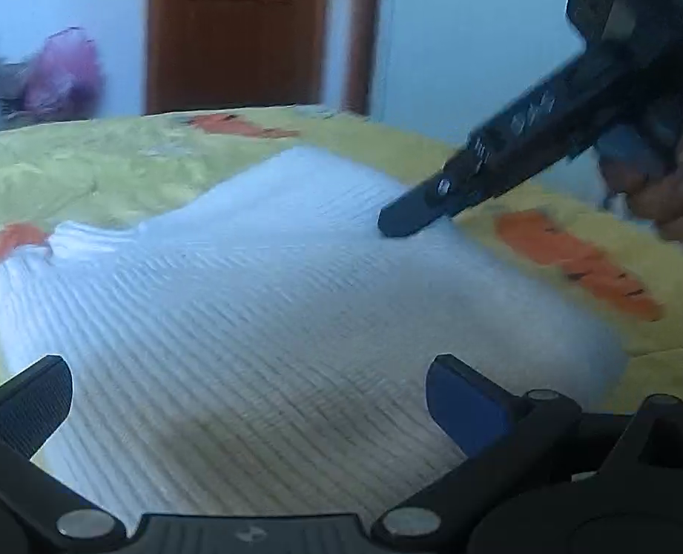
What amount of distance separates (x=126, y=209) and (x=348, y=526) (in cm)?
41.1

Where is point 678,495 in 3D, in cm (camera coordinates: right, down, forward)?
(5.0, 3.2, 6.5)

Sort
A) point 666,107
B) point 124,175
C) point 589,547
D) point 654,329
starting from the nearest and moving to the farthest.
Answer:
point 589,547, point 666,107, point 654,329, point 124,175

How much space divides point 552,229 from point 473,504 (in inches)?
18.95

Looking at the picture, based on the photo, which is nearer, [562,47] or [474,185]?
[474,185]

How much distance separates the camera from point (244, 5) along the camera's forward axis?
90.30 inches

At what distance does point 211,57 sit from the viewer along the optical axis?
2316 mm

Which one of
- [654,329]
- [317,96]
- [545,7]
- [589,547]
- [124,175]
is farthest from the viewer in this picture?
[317,96]

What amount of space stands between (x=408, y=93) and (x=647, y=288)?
1.154 m

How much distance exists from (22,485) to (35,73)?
6.940 ft

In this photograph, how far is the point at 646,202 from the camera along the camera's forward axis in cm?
26.1

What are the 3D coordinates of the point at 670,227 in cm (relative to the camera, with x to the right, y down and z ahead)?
(17.9, -2.3, 26.1)

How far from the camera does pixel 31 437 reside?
0.103m

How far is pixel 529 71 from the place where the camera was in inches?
44.12

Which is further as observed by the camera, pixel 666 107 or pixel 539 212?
pixel 539 212

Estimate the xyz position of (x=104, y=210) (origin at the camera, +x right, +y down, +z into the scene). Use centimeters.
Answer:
(-19.2, -5.3, 42.2)

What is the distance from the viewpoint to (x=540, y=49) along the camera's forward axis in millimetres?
1078

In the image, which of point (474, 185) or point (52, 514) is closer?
point (52, 514)

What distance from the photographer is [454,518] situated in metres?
0.067

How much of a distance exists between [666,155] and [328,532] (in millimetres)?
258

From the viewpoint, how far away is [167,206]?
0.443 metres

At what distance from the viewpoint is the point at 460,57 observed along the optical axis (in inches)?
50.29

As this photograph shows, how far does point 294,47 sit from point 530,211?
2.275 meters
